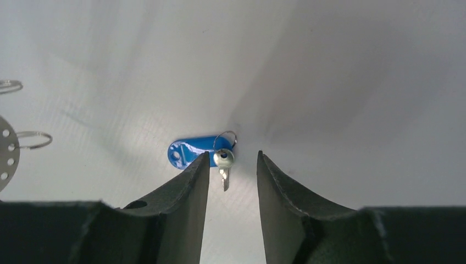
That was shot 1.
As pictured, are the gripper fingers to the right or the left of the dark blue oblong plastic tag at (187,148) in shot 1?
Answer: right
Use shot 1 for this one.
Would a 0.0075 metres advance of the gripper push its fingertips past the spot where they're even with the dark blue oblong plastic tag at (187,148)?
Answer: no
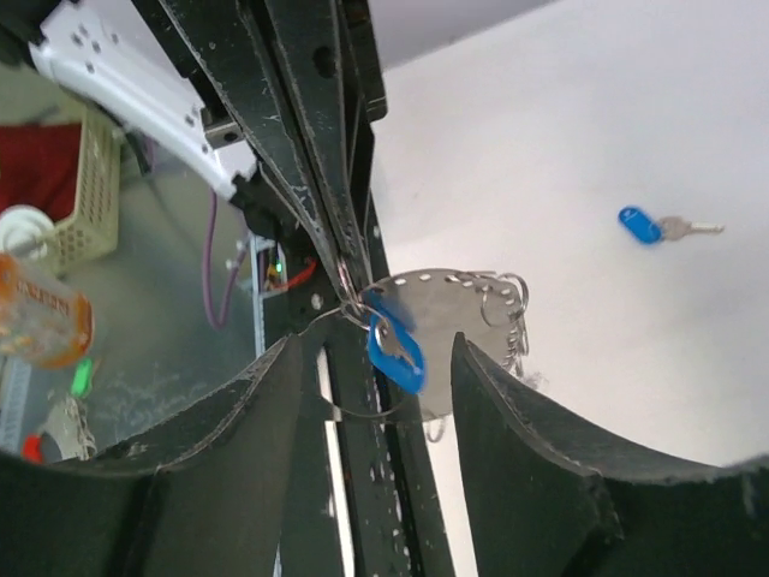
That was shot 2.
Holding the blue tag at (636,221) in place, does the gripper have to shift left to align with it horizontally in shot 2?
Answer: no
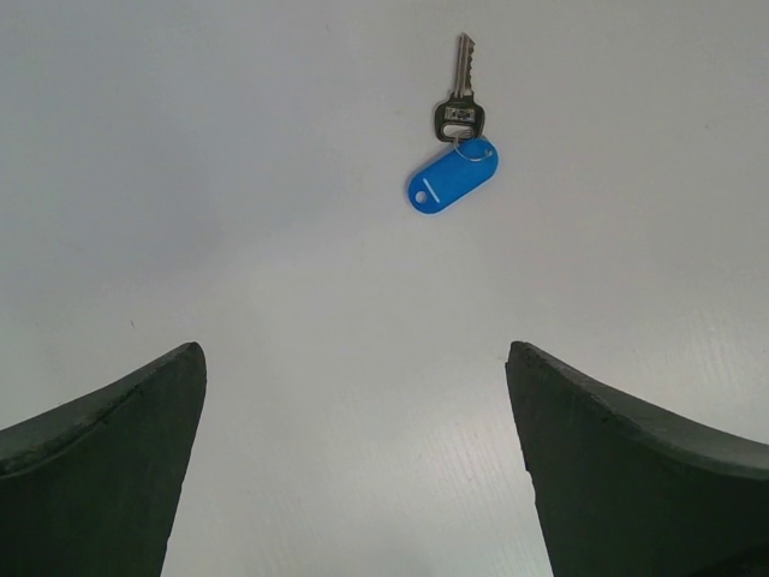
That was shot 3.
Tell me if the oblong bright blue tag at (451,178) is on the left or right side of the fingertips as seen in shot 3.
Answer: right
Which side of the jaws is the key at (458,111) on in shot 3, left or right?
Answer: right
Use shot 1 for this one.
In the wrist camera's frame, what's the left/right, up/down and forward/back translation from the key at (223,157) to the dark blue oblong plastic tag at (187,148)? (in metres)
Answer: 0.03 metres to the left, 0.01 metres up, 0.00 metres forward
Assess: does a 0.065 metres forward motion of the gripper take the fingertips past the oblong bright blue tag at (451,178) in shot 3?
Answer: no
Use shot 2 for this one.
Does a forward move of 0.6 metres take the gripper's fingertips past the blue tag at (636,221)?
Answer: yes
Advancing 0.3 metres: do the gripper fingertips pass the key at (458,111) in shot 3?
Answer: yes
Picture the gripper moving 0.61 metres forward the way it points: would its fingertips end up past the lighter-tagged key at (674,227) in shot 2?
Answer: yes
